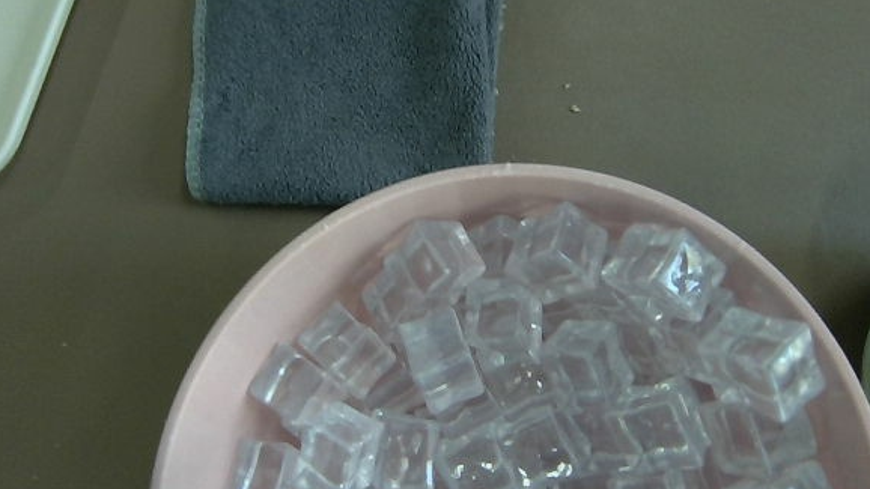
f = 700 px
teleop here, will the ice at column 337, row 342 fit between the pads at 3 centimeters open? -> yes
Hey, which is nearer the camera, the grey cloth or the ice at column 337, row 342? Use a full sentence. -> Of the grey cloth and the ice at column 337, row 342, the one in front from the camera's view is the ice.
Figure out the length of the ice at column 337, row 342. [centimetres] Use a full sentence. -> The longest visible dimension of the ice at column 337, row 342 is 2.9 centimeters.
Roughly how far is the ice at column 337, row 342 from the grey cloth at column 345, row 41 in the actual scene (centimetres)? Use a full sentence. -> Between the ice at column 337, row 342 and the grey cloth at column 345, row 41, the distance is 12.5 centimeters.
